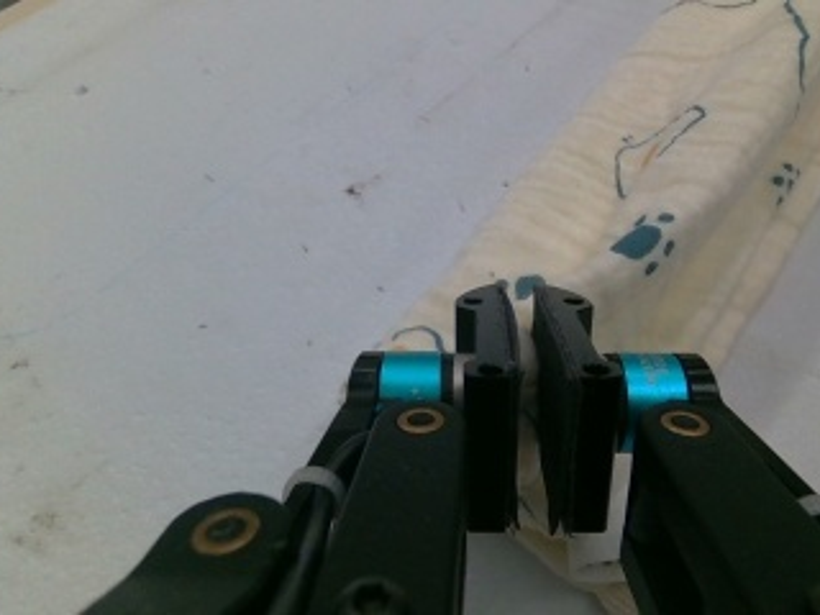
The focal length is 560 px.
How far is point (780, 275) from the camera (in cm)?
15.2
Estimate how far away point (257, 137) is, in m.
0.215
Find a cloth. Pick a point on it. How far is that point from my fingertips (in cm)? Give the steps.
Where the fingertips would meet: at (511, 344), depth ~ 11.4 cm
Cloth: at (654, 213), depth ~ 12.5 cm
Ahead = object depth - fingertip depth = 12.5 - 11.4 = 1.1 cm
Right of the fingertips ~ 3.3 cm
Down from the fingertips ~ -2.9 cm
Distance = sqrt(ahead**2 + right**2 + down**2) = sqrt(1.1**2 + 3.3**2 + (-2.9)**2) = 4.5 cm
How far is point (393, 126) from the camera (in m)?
0.208
